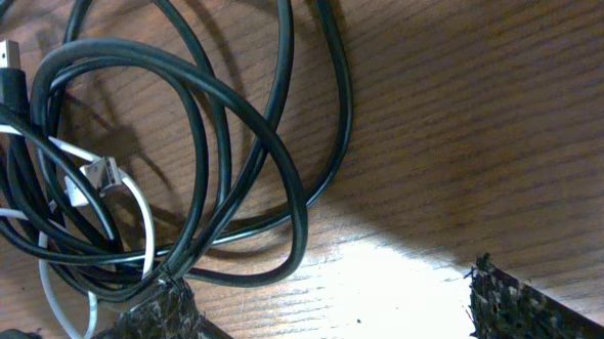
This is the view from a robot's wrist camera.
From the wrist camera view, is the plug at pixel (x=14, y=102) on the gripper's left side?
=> Yep
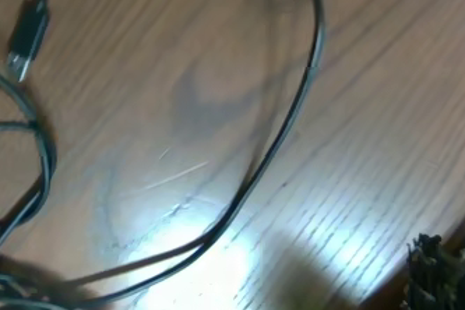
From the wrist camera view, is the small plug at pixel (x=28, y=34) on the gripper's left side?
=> Yep
